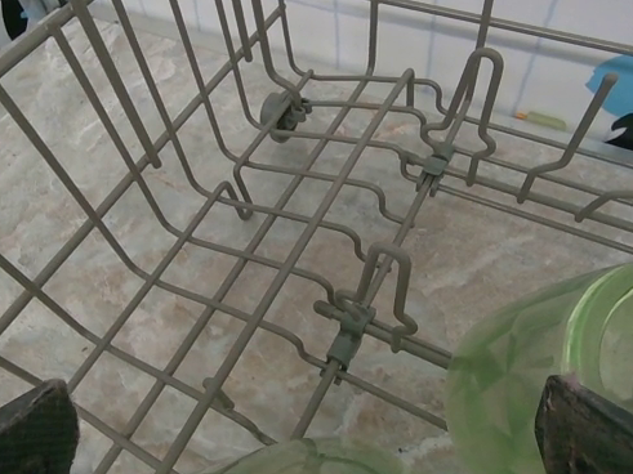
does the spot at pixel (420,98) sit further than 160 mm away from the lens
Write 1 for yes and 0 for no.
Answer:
1
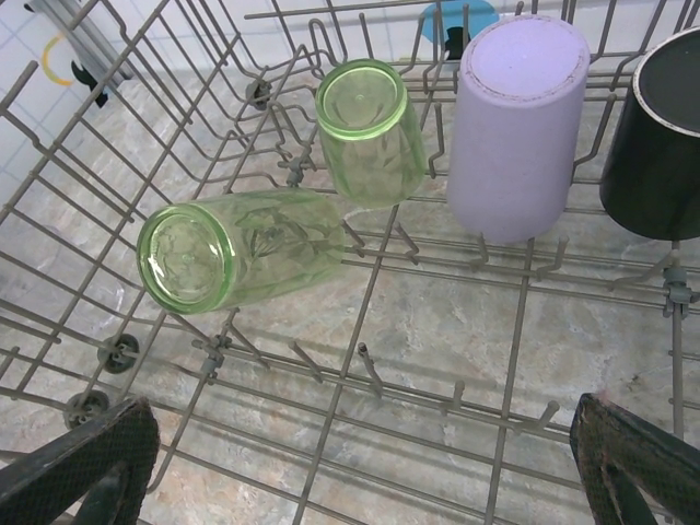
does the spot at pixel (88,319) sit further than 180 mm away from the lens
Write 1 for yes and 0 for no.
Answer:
1
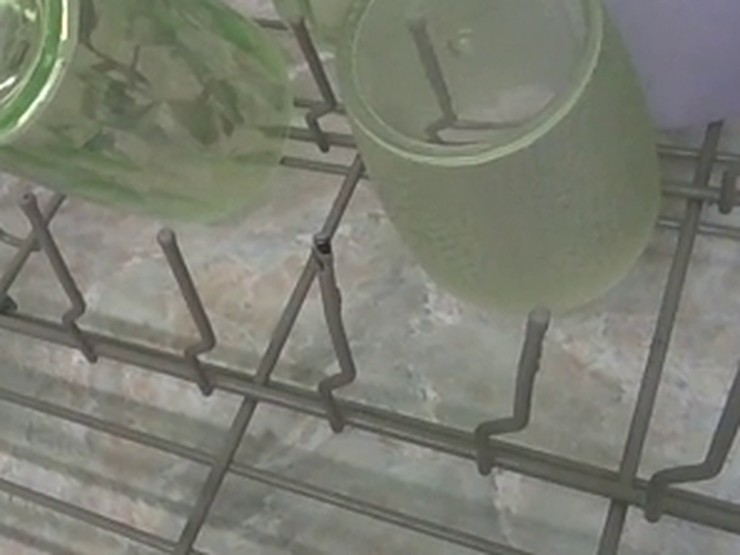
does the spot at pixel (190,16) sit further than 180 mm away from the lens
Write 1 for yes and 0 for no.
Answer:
1
